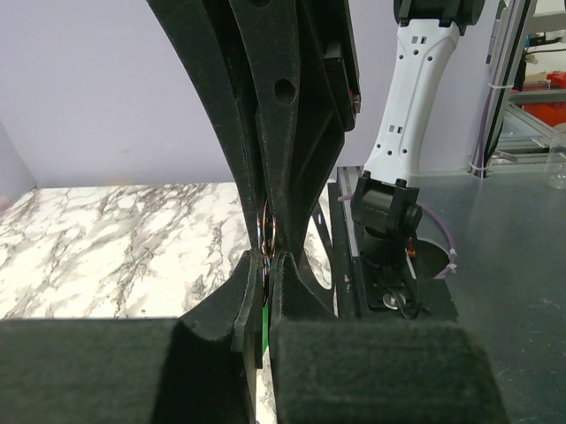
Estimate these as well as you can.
The spot at pixel [126, 287] and the spot at pixel [552, 62]: which one is nearer to the camera? The spot at pixel [126, 287]
For the spot at pixel [64, 175] and the spot at pixel [448, 104], whose distance to the camera is larger? The spot at pixel [64, 175]
Tell me how far into the scene the spot at pixel [231, 140] sits, measured from the camera. 5.6 inches
How far back from the lens is the spot at pixel [480, 297]? 18.6 inches
Distance from camera to the spot at pixel [260, 146]: does it exceed 4.3 inches? Yes
